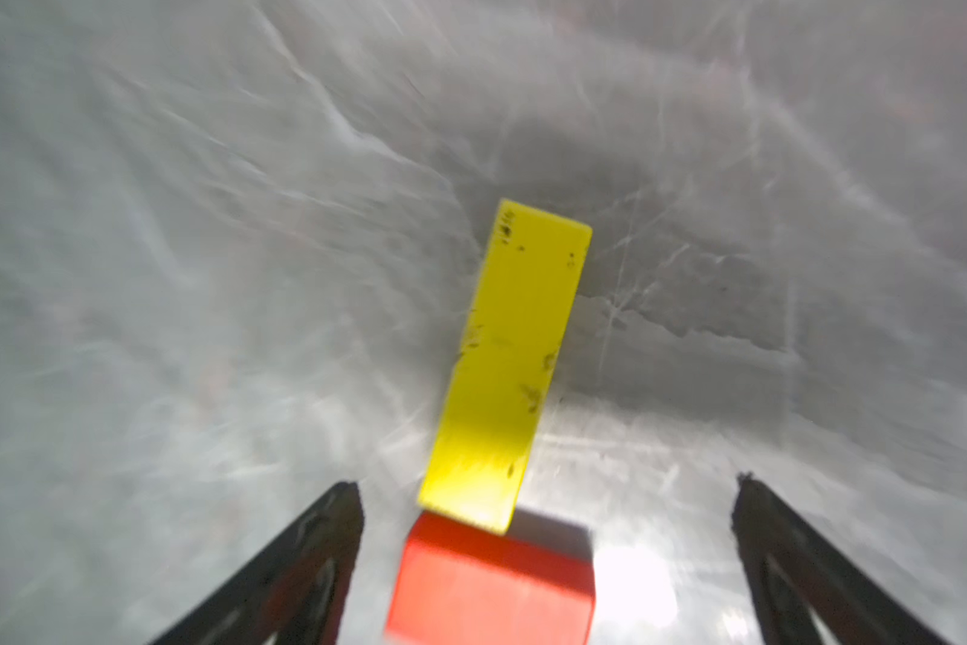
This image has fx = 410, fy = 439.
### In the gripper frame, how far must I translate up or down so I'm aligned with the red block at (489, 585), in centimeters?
Down 4.3 centimeters

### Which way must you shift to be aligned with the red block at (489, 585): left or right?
Left

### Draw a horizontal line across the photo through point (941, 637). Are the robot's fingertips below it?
No

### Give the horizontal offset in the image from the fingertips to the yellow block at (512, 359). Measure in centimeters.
Left 0.6 centimeters

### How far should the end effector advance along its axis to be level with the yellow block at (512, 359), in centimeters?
About 3.7 centimeters

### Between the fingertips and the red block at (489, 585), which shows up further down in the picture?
The red block at (489, 585)

